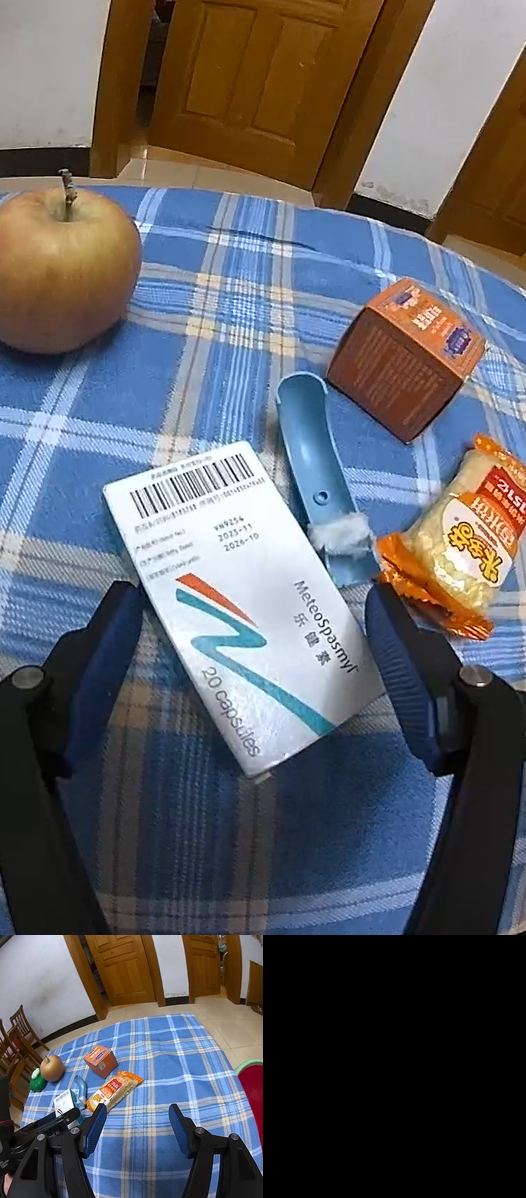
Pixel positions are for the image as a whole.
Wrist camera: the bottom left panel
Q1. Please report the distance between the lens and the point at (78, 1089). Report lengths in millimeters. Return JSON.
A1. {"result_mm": 253}

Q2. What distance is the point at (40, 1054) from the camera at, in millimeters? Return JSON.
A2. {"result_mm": 1755}

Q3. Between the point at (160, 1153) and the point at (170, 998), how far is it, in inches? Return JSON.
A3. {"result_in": 69.6}

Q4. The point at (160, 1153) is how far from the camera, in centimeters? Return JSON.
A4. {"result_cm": 13.7}

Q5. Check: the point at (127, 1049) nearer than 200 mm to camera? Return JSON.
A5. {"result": false}

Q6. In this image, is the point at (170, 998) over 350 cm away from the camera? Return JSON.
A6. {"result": false}

